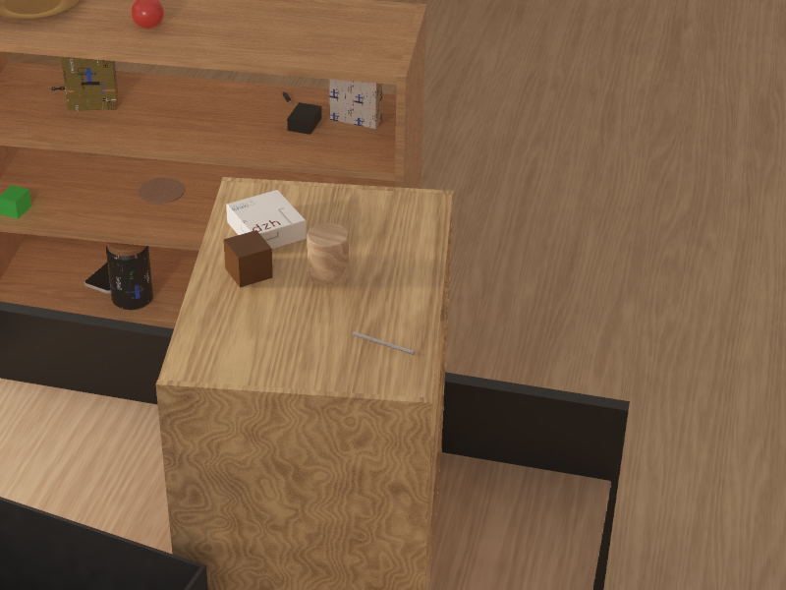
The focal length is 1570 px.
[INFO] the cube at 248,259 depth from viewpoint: 1.8 meters
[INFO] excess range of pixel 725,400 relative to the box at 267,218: 1.9 meters
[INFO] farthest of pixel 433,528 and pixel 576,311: pixel 576,311
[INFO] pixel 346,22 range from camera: 3.0 meters
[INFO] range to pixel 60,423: 2.3 meters
